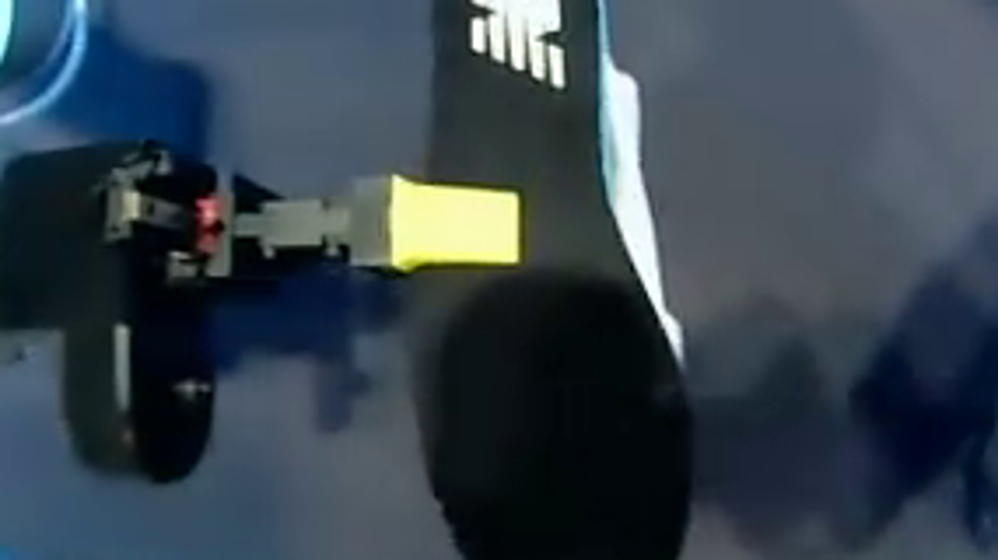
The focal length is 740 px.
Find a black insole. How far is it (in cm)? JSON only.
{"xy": [548, 390], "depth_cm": 23.0}
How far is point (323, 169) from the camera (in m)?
0.516
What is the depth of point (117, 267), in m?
0.203
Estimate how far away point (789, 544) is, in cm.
44.4
